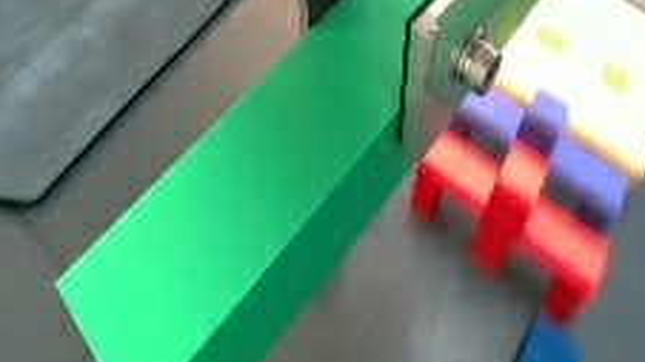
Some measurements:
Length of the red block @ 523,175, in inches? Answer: 4.0 inches
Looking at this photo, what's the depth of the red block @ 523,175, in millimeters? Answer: 334 millimeters
